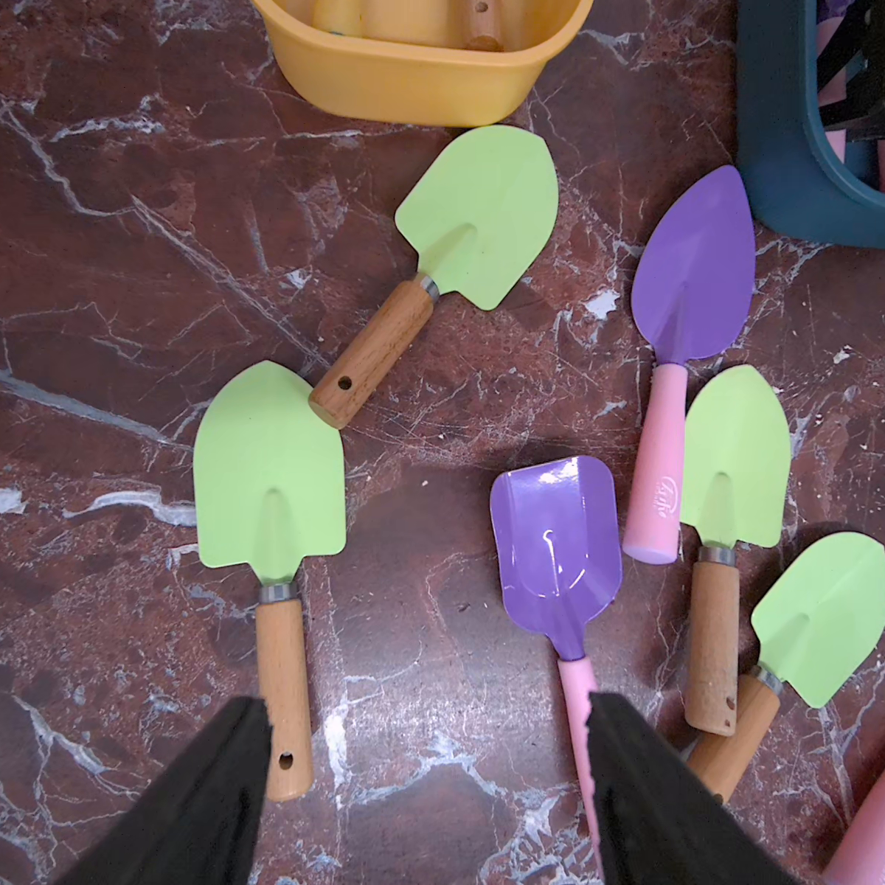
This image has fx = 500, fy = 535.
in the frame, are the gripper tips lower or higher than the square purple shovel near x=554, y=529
lower

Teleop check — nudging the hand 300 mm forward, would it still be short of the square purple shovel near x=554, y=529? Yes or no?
no

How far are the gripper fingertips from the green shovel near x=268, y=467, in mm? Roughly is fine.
185

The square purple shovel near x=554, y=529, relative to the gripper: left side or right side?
right

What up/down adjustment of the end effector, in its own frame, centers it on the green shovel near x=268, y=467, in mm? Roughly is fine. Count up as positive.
-40

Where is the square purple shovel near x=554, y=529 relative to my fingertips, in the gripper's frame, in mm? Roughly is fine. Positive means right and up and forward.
69, -70, 152

